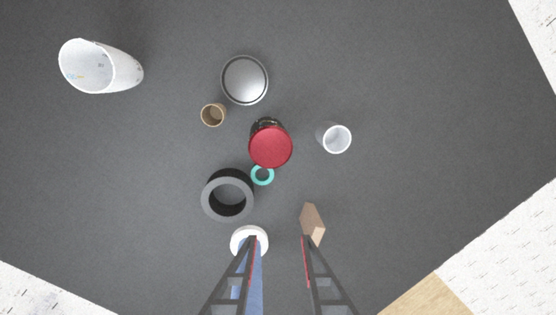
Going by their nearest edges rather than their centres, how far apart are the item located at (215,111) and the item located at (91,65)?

about 116 mm

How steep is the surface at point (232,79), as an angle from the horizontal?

about 0 degrees

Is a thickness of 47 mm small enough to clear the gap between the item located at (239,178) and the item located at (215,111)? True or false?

true

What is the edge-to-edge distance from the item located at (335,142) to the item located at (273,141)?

about 64 mm

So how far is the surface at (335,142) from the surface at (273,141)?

about 176 mm

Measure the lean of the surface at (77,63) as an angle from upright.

about 2 degrees

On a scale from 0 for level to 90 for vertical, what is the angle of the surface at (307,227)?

about 90 degrees

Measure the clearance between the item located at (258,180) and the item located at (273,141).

about 23 mm

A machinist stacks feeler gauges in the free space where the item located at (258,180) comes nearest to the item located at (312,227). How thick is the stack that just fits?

about 104 mm

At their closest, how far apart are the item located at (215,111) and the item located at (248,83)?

about 18 mm

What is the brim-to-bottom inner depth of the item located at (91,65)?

about 100 mm

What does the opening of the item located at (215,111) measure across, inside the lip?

about 36 mm

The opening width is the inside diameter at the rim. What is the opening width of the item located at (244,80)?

about 83 mm

